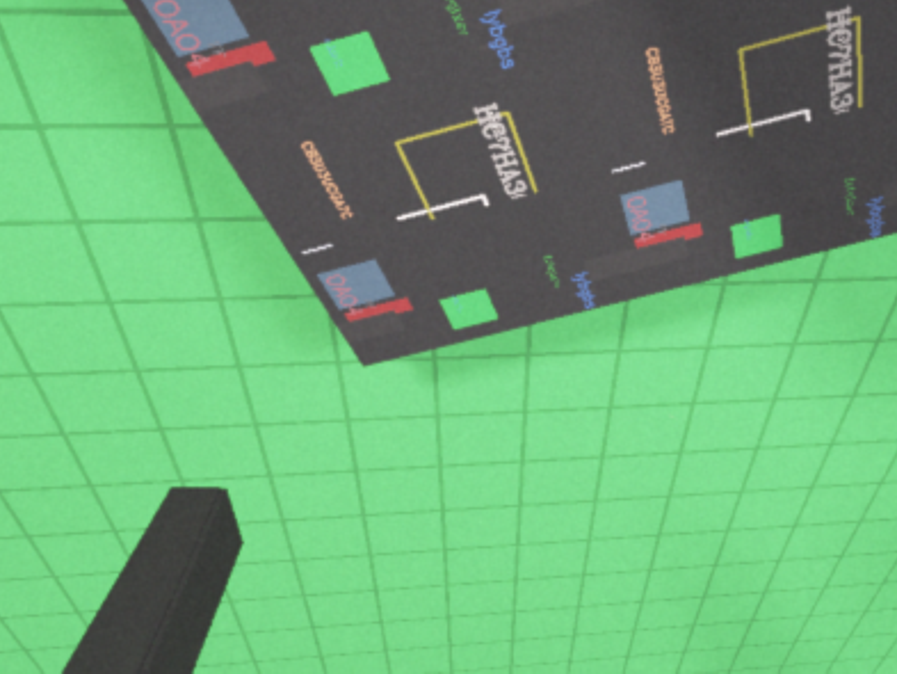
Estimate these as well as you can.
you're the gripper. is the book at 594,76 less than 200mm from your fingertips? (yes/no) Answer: yes
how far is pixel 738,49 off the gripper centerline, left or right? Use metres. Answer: right by 0.019m
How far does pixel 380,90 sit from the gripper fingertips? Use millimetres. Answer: 103mm
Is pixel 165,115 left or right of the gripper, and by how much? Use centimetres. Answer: left by 9.6cm
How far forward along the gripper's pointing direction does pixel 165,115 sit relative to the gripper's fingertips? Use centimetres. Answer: 10.1cm
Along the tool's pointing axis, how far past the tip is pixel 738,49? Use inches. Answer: 3.9in
